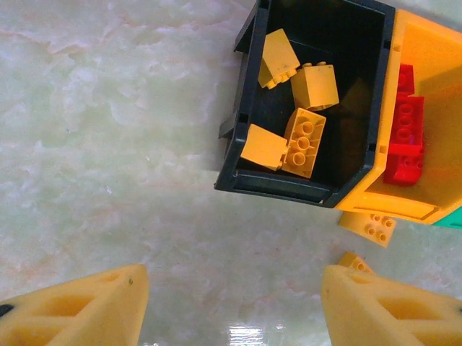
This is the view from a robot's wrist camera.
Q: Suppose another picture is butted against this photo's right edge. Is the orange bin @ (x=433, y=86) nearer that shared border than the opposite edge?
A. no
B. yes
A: B. yes
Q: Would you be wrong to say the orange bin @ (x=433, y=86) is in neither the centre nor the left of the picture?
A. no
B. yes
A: A. no
